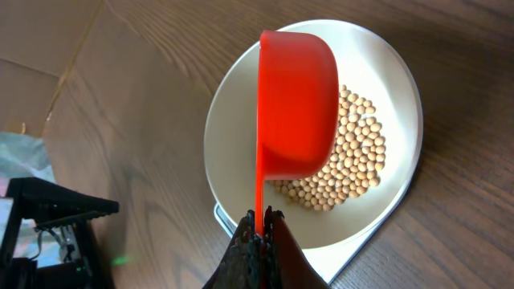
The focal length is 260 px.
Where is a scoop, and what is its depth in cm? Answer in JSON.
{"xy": [297, 91], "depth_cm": 9.3}
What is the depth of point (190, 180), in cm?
39.0
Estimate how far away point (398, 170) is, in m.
0.170
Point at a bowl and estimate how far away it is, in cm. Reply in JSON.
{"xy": [373, 72], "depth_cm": 18.6}
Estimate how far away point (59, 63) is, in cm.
75.4
